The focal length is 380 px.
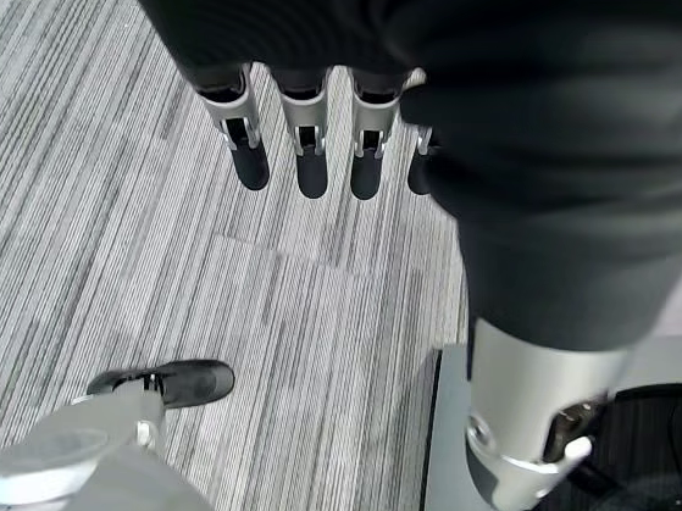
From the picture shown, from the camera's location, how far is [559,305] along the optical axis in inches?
2.67

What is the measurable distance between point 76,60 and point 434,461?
877mm

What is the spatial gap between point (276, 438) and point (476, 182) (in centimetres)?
63.4

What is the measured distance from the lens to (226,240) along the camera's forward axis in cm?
64.2

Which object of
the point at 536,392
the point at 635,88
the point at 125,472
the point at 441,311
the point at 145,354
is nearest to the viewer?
the point at 635,88

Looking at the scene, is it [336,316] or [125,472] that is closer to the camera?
[125,472]

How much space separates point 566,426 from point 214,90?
0.133 m

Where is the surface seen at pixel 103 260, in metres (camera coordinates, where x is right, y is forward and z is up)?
(-0.345, 0.575, -0.008)

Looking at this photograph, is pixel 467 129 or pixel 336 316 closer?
pixel 467 129

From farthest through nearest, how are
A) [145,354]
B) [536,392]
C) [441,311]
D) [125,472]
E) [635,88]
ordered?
1. [441,311]
2. [145,354]
3. [125,472]
4. [536,392]
5. [635,88]

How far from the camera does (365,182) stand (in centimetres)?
18.8

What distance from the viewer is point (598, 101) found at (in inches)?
1.95

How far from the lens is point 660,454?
362mm

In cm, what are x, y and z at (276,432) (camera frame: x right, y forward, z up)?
(-10.4, 60.6, -28.5)

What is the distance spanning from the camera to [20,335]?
523 millimetres

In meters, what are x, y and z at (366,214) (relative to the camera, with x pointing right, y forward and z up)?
(0.051, 0.751, 0.082)

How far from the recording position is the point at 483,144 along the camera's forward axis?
0.198 feet

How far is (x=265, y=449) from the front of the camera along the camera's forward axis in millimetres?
595

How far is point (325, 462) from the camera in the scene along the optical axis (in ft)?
2.037

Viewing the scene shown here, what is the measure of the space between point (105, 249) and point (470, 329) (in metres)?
0.619

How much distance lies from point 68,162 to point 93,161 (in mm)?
30

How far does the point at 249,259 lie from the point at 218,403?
0.232m

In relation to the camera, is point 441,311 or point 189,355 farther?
point 441,311
